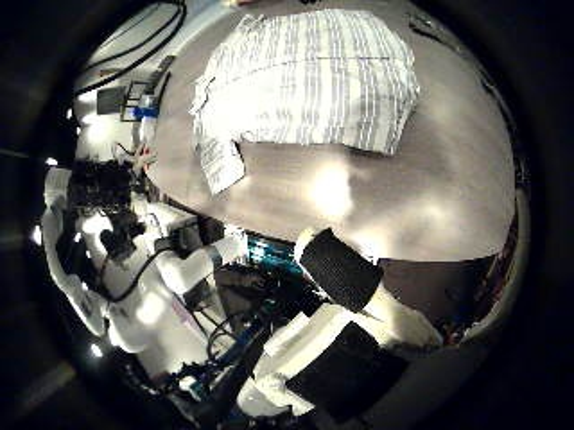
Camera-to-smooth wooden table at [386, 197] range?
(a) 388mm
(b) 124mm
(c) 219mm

(c)

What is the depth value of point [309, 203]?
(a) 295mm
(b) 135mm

(a)

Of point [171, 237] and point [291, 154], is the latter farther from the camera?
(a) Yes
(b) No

(b)

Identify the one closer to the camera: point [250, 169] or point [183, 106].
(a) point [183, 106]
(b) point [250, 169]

(b)

